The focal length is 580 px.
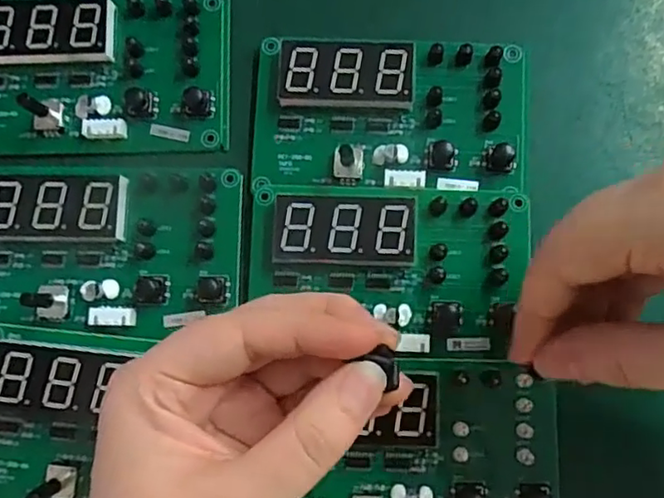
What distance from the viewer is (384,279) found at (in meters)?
0.25

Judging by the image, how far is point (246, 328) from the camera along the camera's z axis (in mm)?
179

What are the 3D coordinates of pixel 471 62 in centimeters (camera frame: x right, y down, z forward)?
(6.4, -8.5, 26.4)

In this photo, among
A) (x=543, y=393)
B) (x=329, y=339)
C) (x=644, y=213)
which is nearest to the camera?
(x=644, y=213)

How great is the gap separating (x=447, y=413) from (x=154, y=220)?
15.2 centimetres

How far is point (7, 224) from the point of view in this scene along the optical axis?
0.852 feet

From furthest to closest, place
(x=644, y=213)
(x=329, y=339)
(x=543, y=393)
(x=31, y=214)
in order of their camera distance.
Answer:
1. (x=31, y=214)
2. (x=543, y=393)
3. (x=329, y=339)
4. (x=644, y=213)

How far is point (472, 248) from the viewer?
0.826 feet

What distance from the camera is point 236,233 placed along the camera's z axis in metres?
0.26

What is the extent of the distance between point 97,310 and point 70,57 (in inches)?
4.66

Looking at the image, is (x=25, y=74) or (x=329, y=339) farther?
(x=25, y=74)

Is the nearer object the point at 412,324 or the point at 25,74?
the point at 412,324

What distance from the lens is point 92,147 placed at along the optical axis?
27.5 cm

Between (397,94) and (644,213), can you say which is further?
(397,94)

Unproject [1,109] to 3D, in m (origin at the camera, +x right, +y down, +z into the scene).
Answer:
(-0.154, -0.065, 0.281)

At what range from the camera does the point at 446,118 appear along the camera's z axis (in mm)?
261

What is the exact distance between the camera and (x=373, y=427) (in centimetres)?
23.1

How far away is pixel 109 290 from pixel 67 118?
0.08m

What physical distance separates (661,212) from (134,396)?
0.16 m

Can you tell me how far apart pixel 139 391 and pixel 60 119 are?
0.15 meters

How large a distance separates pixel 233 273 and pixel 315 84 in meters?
0.09

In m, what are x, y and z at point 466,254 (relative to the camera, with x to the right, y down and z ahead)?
(0.059, 0.002, 0.252)

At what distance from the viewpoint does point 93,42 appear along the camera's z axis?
272mm
